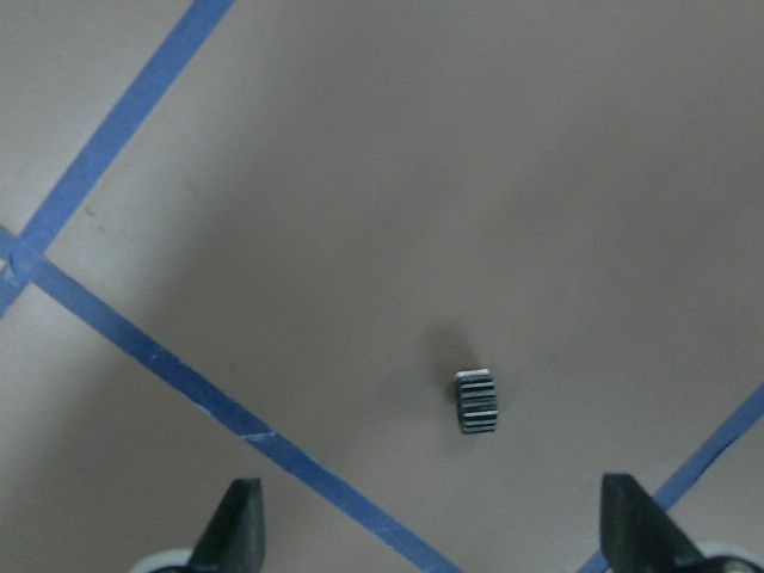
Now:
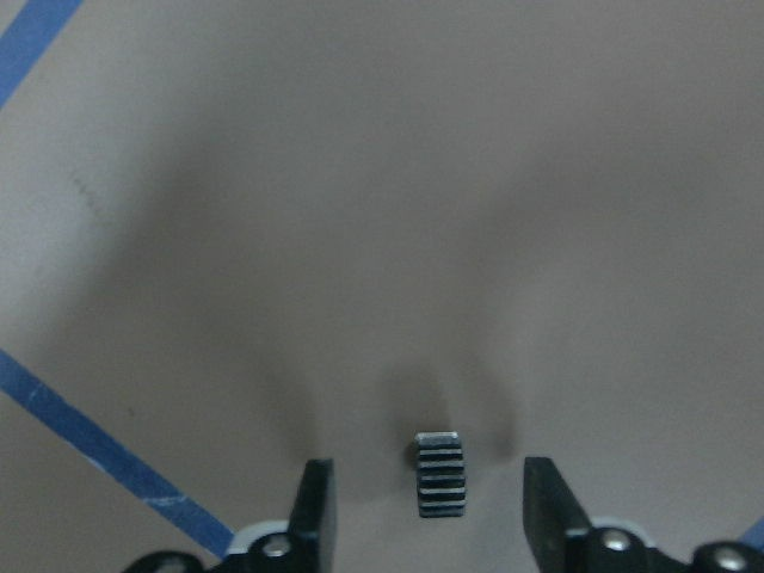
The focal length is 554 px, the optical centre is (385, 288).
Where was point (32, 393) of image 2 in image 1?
[154, 355]
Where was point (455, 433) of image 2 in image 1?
[486, 370]
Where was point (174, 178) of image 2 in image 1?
[263, 181]
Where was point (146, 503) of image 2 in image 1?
[243, 439]
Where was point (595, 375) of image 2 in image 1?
[589, 318]
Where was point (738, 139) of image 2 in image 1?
[687, 132]
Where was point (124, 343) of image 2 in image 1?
[226, 311]
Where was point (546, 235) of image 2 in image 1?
[547, 212]
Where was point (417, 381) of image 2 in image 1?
[453, 330]
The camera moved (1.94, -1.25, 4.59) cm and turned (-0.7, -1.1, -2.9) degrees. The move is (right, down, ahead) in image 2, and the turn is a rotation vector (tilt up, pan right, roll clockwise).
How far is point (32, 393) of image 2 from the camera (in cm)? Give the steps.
Match in image 1: (154, 355)
Lens distortion: small
With the camera's turn undone = (154, 355) rotated by (0.7, 1.1, 2.9) degrees = (164, 336)
Disparity in x = 164 - 32 = 132 px
Pixels from centre = 164 - 385 = -221 px
Depth = (focal length * move right - pixels from centre * move ahead) / disparity = (554 * 1.94 - (-221) * 4.59) / 132 = (1074.76 - (-1014.39)) / 132 = 2089.15 / 132 = 15.8 cm
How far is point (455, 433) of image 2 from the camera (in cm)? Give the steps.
Match in image 1: (486, 370)
Lens distortion: small
With the camera's turn undone = (486, 370) rotated by (0.7, 1.1, 2.9) degrees = (493, 369)
Disparity in y = 369 - 433 = -64 px
Pixels from centre = 369 - 288 = 81 px
Depth = (focal length * move down - pixels from centre * move ahead) / disparity = (554 * (-1.25) - 81 * 4.59) / (-64) = (-692.5 - 371.79) / (-64) = -1064.29 / (-64) = 16.6 cm
